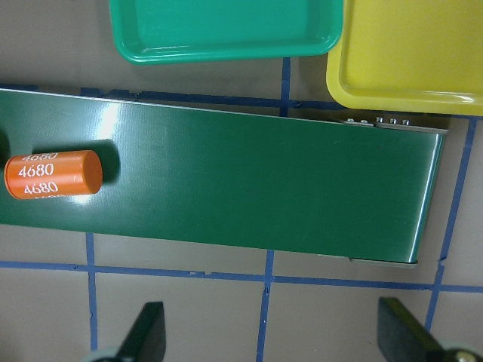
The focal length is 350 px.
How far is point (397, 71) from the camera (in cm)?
41.8
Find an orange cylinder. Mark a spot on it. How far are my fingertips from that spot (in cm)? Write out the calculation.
Where the fingertips would meet: at (268, 307), depth ≈ 16.0 cm
Orange cylinder: at (56, 173), depth ≈ 35.0 cm
Forward = object depth - fingertip depth = 35.0 - 16.0 = 19.0 cm
Right of the fingertips ≈ -19.8 cm
Down from the fingertips ≈ -6.5 cm
Straight-line distance = √(forward² + right² + down²) = √(19.0² + (-19.8)² + (-6.5)²) = 28.2 cm
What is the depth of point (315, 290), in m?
0.491
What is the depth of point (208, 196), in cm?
38.5
